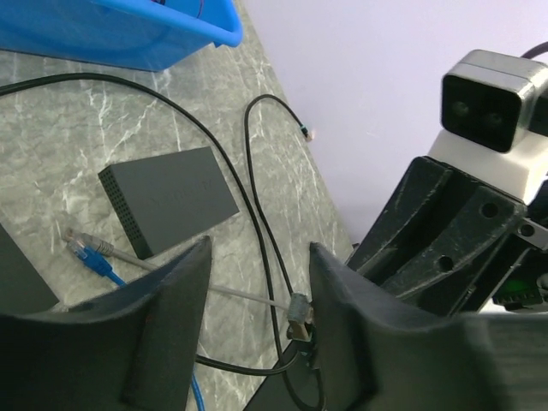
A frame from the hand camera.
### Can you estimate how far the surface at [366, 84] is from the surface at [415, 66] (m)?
0.101

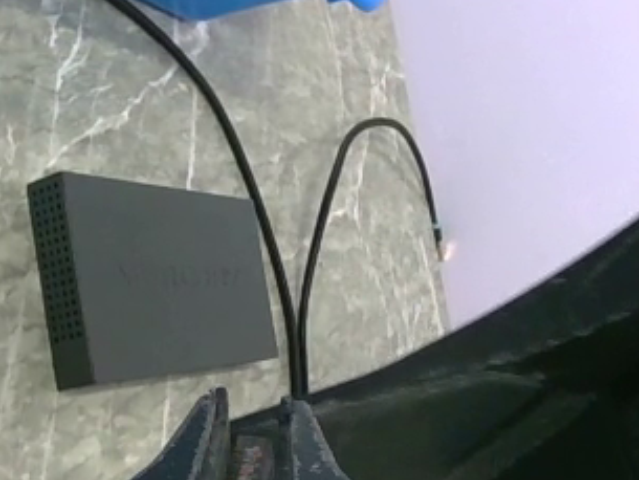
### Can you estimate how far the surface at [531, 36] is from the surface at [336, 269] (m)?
0.361

